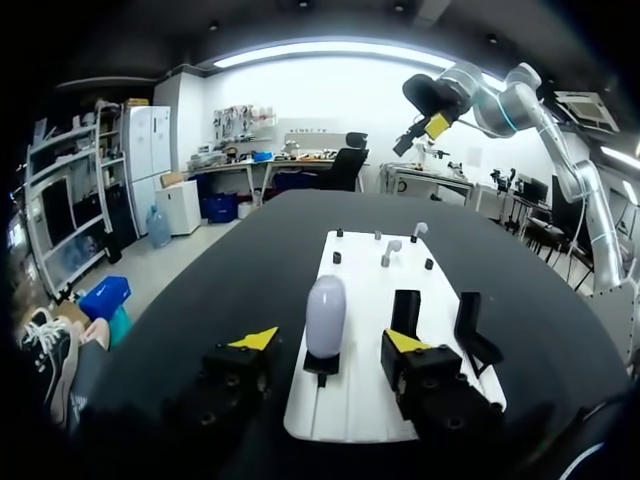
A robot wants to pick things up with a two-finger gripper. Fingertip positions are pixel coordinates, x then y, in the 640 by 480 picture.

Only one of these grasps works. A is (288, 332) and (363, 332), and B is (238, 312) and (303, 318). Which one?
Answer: A

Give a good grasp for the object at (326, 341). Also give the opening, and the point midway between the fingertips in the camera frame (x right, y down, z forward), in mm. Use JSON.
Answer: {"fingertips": [[290, 330], [361, 334]], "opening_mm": 45, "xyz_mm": [-6, 52, 126]}

